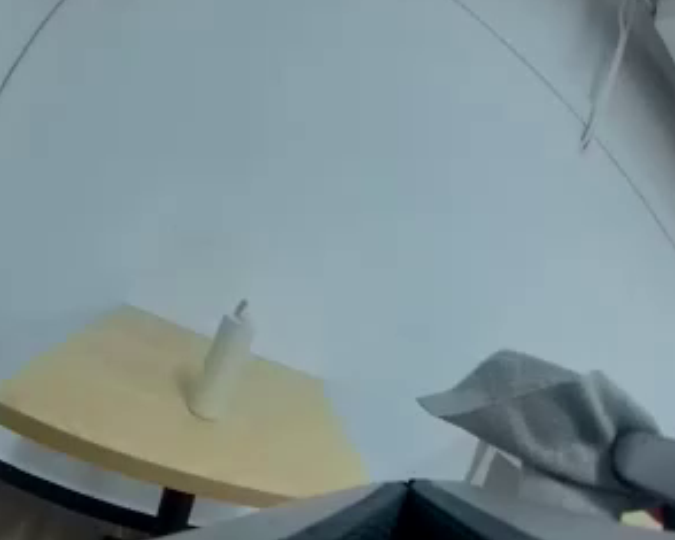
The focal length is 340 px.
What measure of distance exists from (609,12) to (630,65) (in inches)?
12.08

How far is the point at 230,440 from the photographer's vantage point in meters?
0.51

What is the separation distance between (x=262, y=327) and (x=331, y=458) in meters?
0.50

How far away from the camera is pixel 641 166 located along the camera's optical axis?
4.534 feet

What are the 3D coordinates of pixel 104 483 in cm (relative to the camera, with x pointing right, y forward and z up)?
(-75.0, 88.2, -63.1)

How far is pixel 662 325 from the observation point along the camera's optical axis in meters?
1.55

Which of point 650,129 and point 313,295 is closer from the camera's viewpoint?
point 313,295

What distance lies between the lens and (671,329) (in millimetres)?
1598

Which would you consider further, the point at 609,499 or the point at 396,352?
the point at 396,352

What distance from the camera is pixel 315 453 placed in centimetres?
57.4

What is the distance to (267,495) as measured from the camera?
41.8 centimetres

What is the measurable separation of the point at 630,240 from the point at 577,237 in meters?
0.46

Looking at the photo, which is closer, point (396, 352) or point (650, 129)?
point (396, 352)

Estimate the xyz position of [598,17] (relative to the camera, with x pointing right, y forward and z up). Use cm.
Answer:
(123.0, 124.3, 132.9)

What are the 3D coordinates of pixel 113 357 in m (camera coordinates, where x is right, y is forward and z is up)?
(-0.423, 0.596, -0.153)

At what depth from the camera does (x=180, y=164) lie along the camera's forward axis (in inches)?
35.96

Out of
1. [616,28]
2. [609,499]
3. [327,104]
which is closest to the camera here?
[609,499]

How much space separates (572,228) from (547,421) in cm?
147.8

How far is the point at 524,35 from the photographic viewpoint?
1142 mm

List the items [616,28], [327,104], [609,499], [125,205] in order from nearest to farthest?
[609,499], [125,205], [327,104], [616,28]

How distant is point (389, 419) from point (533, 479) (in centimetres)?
108.2

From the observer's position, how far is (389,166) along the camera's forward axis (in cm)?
105.4

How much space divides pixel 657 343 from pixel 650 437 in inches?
92.82
